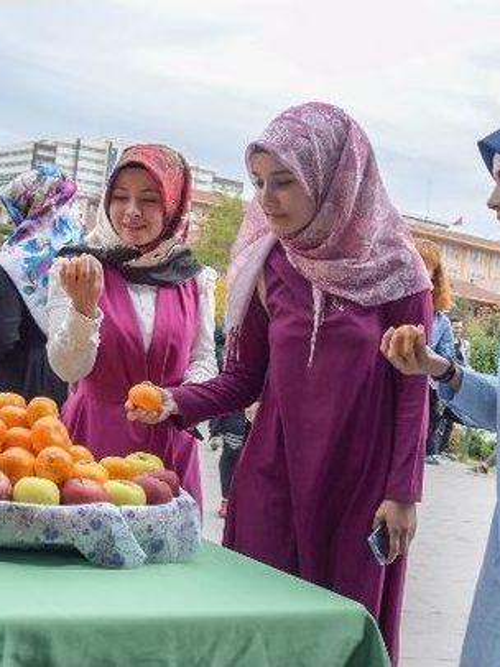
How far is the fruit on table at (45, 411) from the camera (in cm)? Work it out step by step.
Edges: (26, 411), (59, 411)
Physical size ≈ 7.7 cm
Apparent size = 59 − 26 = 33 px
Focal length ≈ 1140 px
Depth = focal length × physical size / apparent size = 1140 × 7.7 / 33 = 266.0 cm
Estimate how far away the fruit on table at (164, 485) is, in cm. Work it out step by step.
Edges: (145, 487), (180, 487)
Physical size ≈ 7.4 cm
Apparent size = 180 − 145 = 35 px
Depth = focal length × physical size / apparent size = 1140 × 7.4 / 35 = 241.0 cm
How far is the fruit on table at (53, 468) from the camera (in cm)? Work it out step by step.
Edges: (60, 447), (60, 486)
Physical size ≈ 7.8 cm
Apparent size = 486 − 447 = 39 px
Depth = focal length × physical size / apparent size = 1140 × 7.8 / 39 = 228.0 cm
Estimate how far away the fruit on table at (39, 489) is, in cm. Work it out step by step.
Edges: (12, 489), (60, 493)
Physical size ≈ 9.0 cm
Apparent size = √((60 − 12)² + (493 − 489)²) = 48 px
Depth = focal length × physical size / apparent size = 1140 × 9.0 / 48 = 213.8 cm
